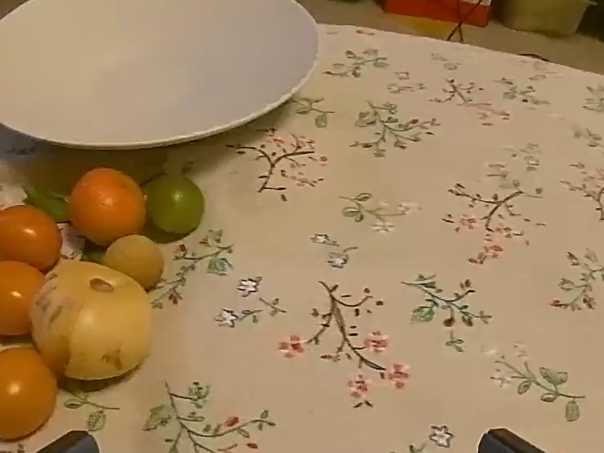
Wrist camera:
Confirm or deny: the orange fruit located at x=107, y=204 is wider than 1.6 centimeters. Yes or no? Yes
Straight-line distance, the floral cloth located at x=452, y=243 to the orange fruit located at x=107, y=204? 16.6 centimeters
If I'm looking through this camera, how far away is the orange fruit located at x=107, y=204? 25.2 centimeters
